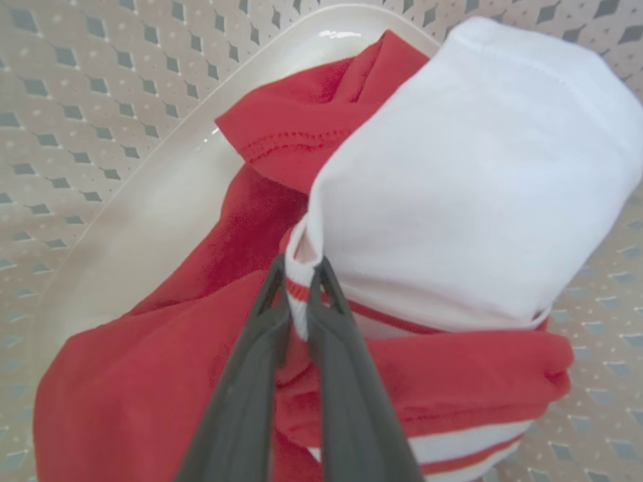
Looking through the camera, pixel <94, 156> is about 134 mm away.
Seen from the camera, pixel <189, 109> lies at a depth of 155 mm.
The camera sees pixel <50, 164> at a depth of 119 mm.
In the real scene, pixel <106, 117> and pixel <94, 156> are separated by 19 mm, point to point.
